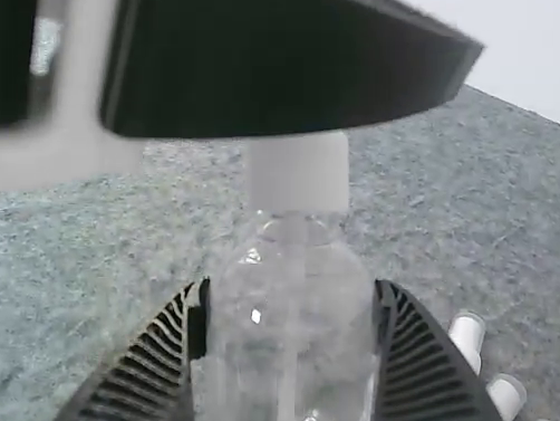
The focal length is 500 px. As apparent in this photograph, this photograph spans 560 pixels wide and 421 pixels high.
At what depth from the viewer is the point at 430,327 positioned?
105mm

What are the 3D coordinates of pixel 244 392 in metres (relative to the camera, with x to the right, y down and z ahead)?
(-0.008, 0.043, 0.121)

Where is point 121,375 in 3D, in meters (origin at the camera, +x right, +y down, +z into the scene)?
(-0.028, 0.029, 0.093)

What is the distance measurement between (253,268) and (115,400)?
0.134ft

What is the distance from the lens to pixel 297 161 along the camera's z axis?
0.099m

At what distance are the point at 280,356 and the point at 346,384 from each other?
0.018m

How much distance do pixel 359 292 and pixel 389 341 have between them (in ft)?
0.063

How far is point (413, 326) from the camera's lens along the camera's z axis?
10.6 cm

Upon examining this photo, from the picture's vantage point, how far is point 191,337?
11.4cm

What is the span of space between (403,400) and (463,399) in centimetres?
1.0

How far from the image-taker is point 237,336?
0.118 m

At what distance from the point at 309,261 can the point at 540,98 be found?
494 millimetres

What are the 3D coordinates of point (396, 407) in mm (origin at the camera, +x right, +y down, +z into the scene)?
(20, 33, 86)

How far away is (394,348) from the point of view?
0.101 metres

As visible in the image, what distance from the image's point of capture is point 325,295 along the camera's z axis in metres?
0.116

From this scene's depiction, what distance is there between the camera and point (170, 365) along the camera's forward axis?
99 millimetres

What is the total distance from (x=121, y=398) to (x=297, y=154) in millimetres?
53

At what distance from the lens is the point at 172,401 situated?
0.091 m
